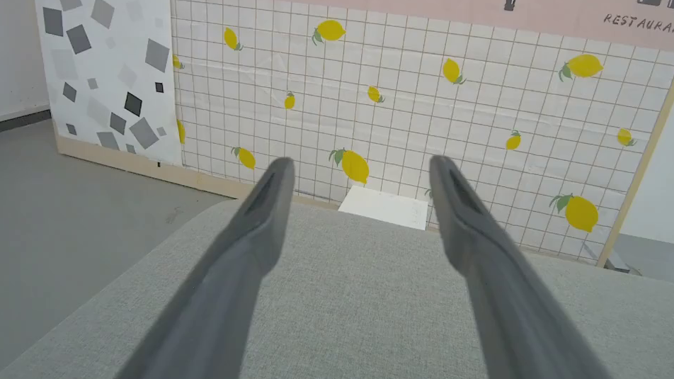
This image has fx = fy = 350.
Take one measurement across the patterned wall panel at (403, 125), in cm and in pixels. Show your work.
Real size ≈ 126.2 cm
Opposite edges: (176, 95), (639, 158)
Size in the image = √((639 - 176)² + (158 - 95)²) = 467 px
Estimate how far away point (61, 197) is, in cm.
111.5
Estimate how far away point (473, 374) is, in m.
0.27
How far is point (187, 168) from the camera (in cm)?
117.8
